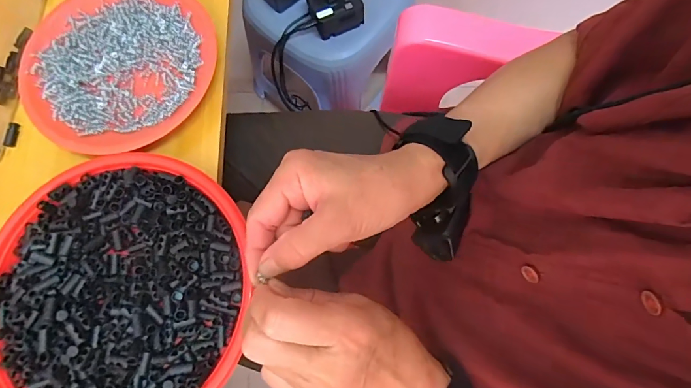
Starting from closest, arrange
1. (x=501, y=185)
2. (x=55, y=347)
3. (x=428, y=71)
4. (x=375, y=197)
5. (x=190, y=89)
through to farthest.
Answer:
(x=375, y=197)
(x=501, y=185)
(x=55, y=347)
(x=190, y=89)
(x=428, y=71)

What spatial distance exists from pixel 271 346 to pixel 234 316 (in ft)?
0.493

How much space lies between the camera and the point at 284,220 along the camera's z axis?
0.251 meters

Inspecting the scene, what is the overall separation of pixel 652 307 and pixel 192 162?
0.382m

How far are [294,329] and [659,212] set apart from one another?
7.63 inches

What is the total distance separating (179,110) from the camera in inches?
15.05

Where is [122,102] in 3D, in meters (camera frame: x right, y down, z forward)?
(-0.228, -0.094, 0.393)

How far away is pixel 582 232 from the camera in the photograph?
24.1cm

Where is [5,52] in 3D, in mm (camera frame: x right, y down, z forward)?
(-368, -154, 413)

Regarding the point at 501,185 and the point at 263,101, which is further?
the point at 263,101

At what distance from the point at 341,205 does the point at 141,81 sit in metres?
0.302

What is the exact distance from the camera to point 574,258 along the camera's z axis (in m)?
0.239

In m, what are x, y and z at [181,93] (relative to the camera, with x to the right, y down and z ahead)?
(-0.164, -0.101, 0.384)

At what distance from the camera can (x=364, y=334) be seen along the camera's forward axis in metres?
0.218

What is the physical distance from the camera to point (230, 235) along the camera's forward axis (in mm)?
348

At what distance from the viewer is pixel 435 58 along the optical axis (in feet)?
1.389

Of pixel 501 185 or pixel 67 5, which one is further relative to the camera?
pixel 67 5

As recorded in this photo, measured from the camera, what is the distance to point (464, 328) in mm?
286

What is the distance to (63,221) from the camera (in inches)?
13.37

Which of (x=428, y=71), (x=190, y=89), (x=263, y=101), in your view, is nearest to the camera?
(x=190, y=89)

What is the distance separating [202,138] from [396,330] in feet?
0.907

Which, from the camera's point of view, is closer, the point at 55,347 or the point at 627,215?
the point at 627,215

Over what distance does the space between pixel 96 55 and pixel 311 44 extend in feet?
1.090
